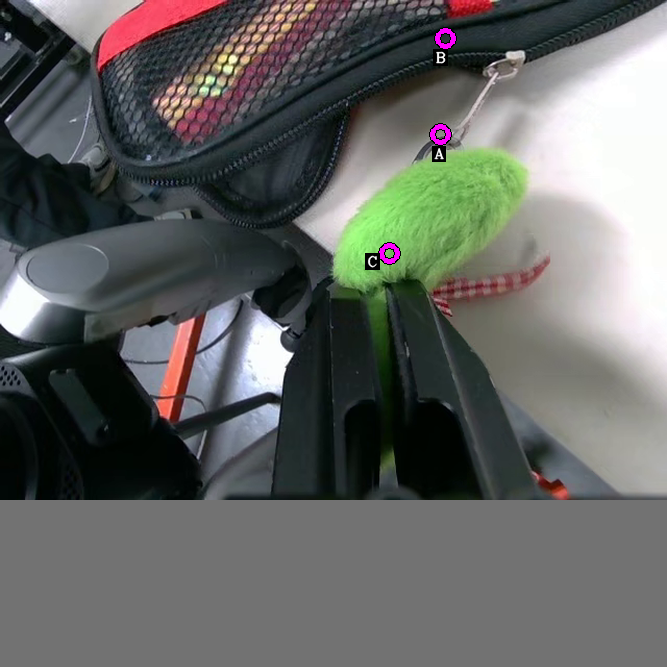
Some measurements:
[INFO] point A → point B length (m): 0.031
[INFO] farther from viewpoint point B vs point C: point B
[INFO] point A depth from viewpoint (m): 0.141
